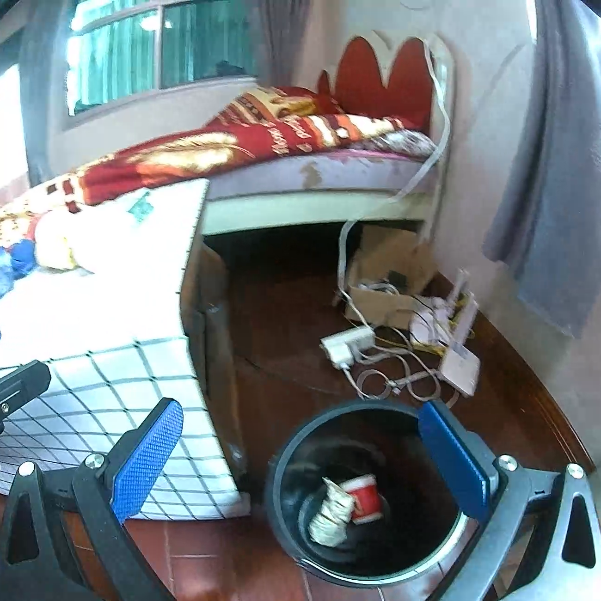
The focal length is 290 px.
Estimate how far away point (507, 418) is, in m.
0.55
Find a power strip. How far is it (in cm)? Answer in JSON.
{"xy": [348, 347], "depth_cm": 70.2}
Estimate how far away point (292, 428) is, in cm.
58.4
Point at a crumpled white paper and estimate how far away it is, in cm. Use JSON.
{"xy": [332, 511], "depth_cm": 39.4}
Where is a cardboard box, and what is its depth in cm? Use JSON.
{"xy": [389, 273], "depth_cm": 96.4}
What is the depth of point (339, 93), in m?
1.24
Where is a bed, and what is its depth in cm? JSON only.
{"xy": [297, 185], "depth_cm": 70.9}
